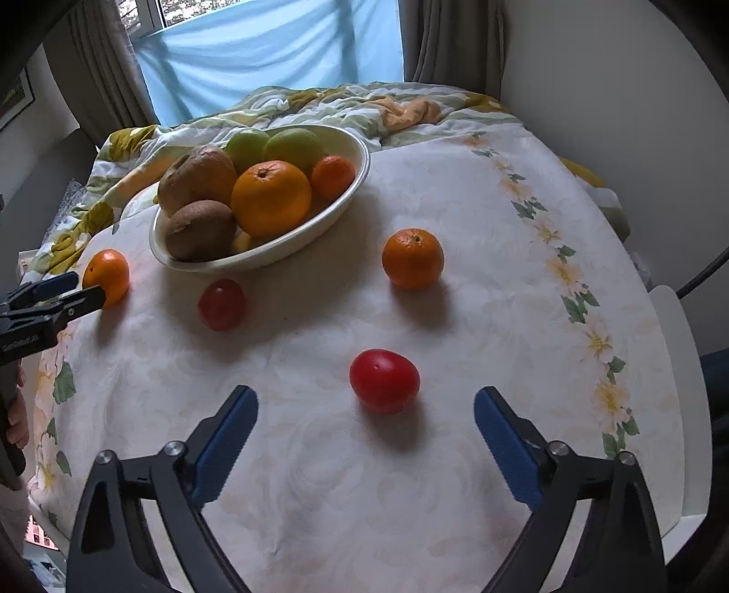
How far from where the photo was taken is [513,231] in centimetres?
19.2

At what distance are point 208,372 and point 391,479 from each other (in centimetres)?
12.5

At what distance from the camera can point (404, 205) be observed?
21.2 cm

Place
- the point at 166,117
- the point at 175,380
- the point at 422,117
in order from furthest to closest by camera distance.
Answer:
the point at 166,117 > the point at 422,117 > the point at 175,380

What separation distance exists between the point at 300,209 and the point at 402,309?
95mm

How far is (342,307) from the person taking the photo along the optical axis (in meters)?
0.17

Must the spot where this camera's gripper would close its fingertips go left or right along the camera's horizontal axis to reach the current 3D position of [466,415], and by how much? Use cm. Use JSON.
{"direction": "right", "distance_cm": 5.2}

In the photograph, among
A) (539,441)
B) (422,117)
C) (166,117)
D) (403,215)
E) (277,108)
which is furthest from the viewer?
(166,117)

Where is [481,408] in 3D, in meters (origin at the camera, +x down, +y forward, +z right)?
(0.038, 0.100, 0.046)

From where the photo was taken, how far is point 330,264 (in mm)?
187

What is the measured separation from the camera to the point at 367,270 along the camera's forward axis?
182 mm

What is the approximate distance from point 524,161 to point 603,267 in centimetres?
15.1

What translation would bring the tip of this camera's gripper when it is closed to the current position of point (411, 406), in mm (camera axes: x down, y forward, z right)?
(12, 9, 23)

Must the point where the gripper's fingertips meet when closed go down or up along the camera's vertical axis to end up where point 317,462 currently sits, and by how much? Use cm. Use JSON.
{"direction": "down", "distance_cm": 4.0}

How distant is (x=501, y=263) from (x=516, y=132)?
23.4 cm

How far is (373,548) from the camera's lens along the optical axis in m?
0.10

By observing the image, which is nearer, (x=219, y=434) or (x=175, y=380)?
(x=219, y=434)

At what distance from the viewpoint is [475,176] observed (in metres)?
0.23

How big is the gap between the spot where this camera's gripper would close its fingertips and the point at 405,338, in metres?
0.04

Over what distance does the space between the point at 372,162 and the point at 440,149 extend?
0.08 m

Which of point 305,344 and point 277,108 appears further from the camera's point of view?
point 277,108

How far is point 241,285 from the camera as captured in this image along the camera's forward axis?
18.5 cm

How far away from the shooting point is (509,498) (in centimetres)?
10.7

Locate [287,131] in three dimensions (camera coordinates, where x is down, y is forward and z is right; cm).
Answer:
(-15.2, 19.4, -6.6)

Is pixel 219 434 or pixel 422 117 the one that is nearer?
pixel 219 434

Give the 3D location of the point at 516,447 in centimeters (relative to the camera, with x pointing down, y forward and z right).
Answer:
(4.1, 6.9, 4.6)

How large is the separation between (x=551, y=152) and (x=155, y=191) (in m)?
0.86
